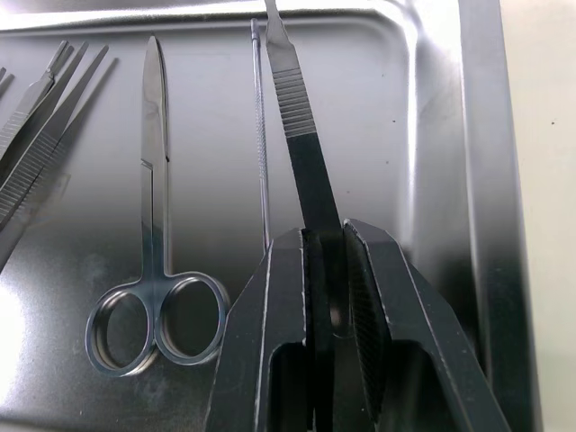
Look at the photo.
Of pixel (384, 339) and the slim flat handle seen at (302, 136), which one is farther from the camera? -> the slim flat handle seen at (302, 136)
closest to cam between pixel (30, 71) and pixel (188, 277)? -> pixel (188, 277)
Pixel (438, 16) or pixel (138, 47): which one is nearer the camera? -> pixel (438, 16)
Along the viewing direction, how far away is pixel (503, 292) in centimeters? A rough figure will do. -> approx. 9 cm
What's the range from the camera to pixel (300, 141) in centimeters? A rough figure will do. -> approx. 11 cm
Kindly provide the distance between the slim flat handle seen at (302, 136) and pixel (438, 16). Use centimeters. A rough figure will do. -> approx. 7 cm
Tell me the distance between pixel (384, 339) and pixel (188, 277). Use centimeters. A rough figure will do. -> approx. 7 cm
